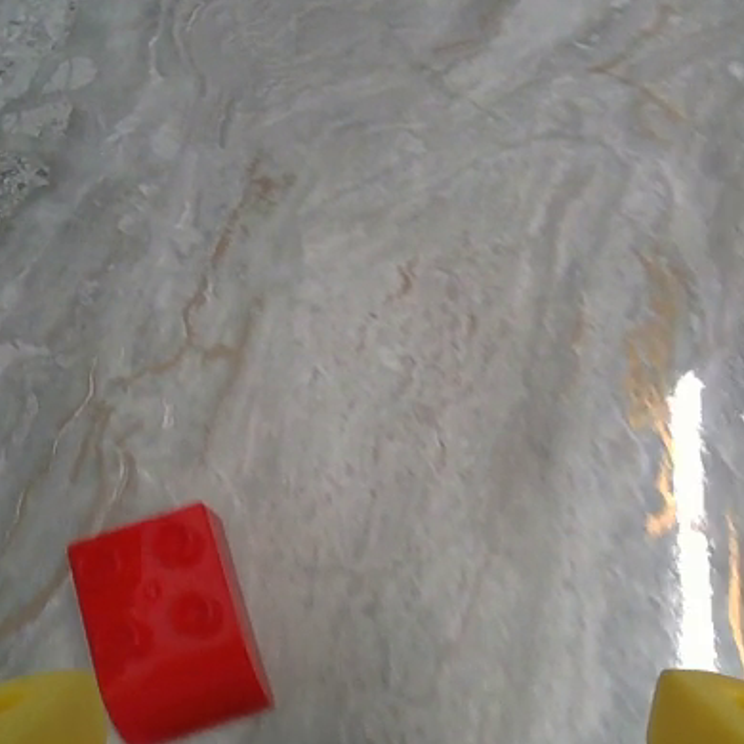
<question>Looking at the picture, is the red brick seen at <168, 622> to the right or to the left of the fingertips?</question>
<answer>Left</answer>
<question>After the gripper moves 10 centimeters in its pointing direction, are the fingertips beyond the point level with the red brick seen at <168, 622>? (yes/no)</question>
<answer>Yes</answer>
